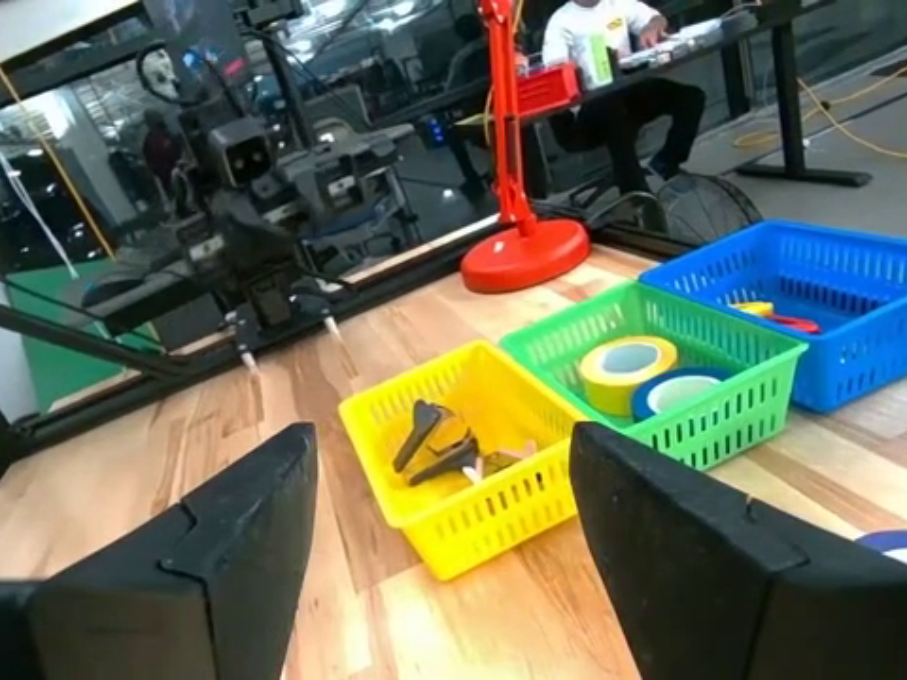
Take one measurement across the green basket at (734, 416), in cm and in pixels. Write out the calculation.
True span ≈ 16.1 cm
Edges: (534, 324), (786, 418)
Span in pixels = √((786 - 534)² + (418 - 324)²) = 269 px
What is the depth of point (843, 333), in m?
0.30
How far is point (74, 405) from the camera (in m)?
0.78
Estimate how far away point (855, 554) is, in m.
0.06
